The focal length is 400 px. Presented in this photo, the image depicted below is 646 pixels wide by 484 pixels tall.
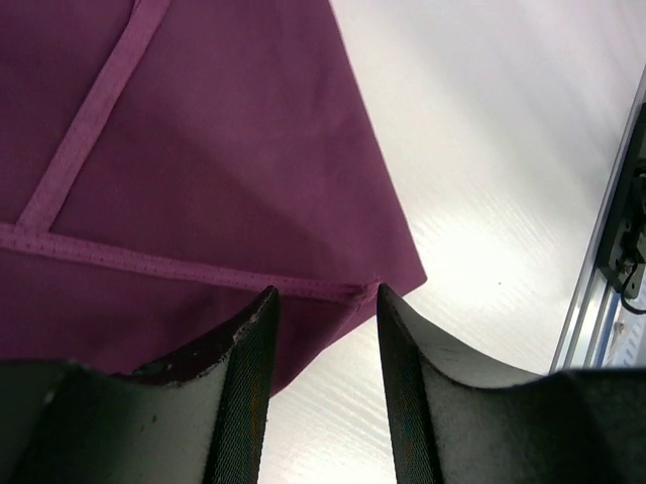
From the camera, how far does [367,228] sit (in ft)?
0.664

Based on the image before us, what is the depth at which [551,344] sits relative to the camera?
30.3 cm

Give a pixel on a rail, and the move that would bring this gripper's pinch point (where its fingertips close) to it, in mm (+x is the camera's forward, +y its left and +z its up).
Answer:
[578,313], offset (177, -210, -39)

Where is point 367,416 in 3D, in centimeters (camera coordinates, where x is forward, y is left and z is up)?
(20.5, -2.0, -9.0)

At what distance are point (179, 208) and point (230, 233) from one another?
23 mm

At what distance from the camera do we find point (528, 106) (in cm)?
29.0

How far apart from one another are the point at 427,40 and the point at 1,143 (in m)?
0.214

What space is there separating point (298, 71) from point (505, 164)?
166mm

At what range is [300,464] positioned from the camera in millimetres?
182

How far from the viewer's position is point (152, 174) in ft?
0.484

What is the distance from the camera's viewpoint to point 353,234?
0.647 feet

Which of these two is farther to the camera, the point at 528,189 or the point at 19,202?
the point at 528,189

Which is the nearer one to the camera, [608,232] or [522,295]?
[522,295]

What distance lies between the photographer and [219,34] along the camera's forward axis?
0.532 feet

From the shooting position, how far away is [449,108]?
0.243 m

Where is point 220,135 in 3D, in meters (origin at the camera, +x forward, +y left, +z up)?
(0.162, 0.044, 0.044)

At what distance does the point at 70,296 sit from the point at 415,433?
11.9 cm

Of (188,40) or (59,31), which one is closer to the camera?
(59,31)

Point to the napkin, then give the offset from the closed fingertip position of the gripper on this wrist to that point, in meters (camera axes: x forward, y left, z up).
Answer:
(202,151), offset (0.008, 0.049, 0.055)
